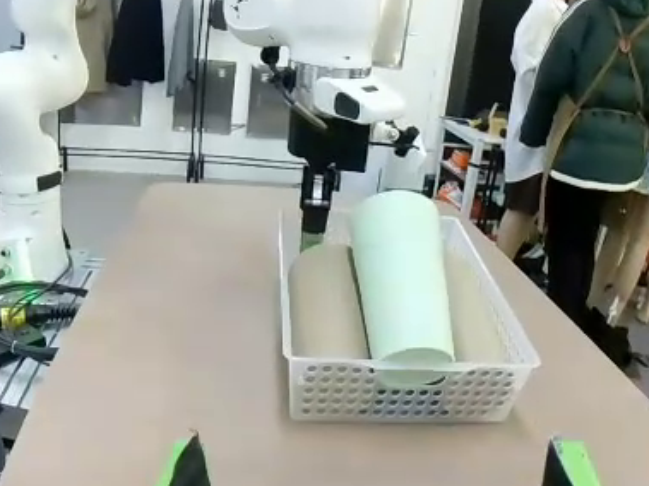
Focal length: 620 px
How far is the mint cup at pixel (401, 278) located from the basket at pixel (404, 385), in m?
About 0.088 meters, straight-line.
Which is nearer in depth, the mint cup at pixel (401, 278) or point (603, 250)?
Should be the mint cup at pixel (401, 278).
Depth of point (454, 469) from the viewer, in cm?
About 45.7 centimeters from the camera.
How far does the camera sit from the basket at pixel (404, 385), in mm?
484 millimeters, roughly.
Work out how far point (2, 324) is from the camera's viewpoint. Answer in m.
The depth is 0.815 meters.
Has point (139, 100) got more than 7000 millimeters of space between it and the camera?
no
